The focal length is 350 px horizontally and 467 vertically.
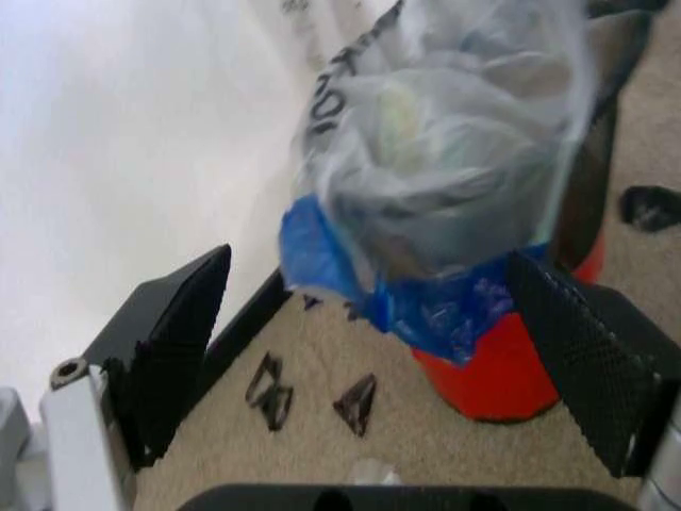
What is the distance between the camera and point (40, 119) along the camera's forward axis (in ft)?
1.237

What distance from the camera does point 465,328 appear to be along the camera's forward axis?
206 mm

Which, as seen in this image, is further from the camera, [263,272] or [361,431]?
[263,272]

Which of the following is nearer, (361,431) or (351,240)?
(351,240)

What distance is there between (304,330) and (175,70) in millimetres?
326

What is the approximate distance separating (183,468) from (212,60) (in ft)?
1.469

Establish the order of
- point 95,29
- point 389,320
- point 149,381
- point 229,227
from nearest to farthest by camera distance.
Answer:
point 149,381
point 389,320
point 95,29
point 229,227

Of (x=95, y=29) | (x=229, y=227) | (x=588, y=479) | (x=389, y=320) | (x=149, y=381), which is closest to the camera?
(x=149, y=381)

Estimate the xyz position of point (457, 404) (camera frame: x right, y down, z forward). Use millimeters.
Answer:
(123, 114, 358)

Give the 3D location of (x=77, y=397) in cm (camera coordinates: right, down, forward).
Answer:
(-5.0, 2.0, 6.6)

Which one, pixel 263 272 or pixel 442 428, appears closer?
pixel 442 428

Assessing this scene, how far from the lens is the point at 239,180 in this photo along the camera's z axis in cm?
50.8

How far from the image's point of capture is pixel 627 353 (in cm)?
7.3

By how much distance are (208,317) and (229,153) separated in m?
0.421

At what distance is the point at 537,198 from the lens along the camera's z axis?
184mm

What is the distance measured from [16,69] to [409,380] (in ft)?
1.651

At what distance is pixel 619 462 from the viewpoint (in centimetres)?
7.5

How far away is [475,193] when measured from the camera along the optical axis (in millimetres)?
179

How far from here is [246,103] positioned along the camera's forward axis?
0.480 metres

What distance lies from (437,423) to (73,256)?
470mm

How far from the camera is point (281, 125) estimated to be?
51.4 cm

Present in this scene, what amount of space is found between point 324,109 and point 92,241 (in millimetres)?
357

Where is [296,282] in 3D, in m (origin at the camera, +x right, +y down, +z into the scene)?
(-0.026, 0.011, 0.216)
